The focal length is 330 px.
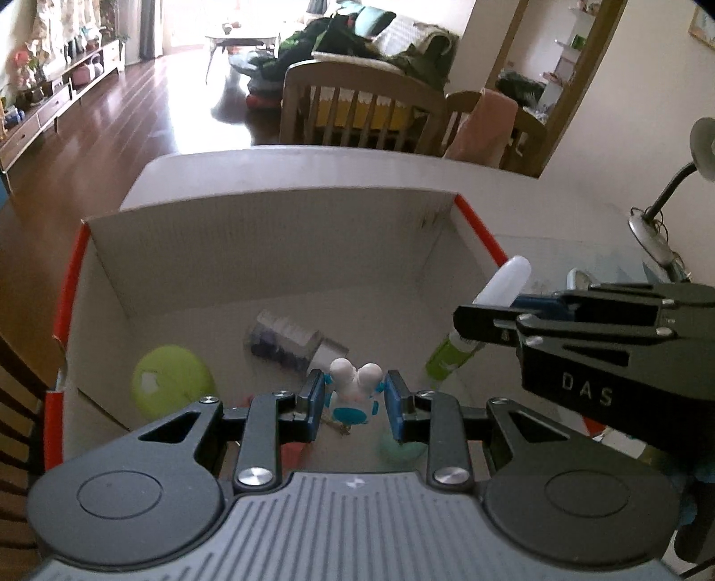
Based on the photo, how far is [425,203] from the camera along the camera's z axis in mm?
249

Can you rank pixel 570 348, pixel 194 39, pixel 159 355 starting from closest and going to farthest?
pixel 570 348
pixel 159 355
pixel 194 39

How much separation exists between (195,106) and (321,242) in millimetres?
2557

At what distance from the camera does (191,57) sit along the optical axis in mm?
2872

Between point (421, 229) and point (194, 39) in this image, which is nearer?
point (421, 229)

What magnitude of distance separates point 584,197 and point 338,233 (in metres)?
0.698

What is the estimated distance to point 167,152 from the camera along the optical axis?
5.372 feet

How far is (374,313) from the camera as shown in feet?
0.960

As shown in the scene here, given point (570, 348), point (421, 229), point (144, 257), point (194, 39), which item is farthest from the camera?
point (194, 39)

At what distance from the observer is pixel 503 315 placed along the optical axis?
0.469ft

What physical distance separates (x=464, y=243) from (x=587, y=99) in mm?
1244

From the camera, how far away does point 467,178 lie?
496 mm

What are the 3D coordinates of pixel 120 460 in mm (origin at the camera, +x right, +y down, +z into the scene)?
(-52, 36, 55)

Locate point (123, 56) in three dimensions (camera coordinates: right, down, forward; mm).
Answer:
(-2637, -2781, 2372)

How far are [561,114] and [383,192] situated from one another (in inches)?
116.29

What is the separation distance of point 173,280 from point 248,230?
71mm

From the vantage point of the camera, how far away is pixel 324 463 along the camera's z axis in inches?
8.23

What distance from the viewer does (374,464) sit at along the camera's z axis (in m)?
0.215

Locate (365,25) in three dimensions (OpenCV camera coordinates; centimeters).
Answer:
(10.2, -236.9, 218.9)

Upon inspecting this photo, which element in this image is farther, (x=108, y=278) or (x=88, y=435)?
(x=108, y=278)

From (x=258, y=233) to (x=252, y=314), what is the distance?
7.4 cm

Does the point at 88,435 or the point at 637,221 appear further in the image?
the point at 637,221

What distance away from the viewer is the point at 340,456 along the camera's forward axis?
21.5 centimetres
